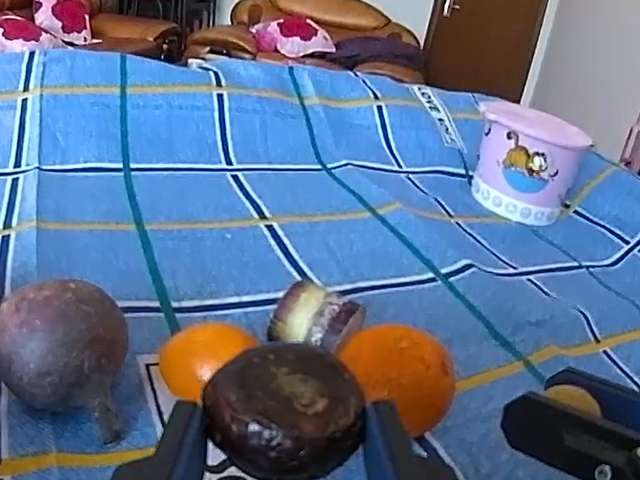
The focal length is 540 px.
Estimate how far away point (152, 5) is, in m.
3.474
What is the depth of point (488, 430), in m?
0.207
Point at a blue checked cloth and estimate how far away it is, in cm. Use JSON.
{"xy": [212, 197], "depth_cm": 35.1}
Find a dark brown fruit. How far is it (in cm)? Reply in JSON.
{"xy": [284, 422], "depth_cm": 11.2}
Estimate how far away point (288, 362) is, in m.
0.127
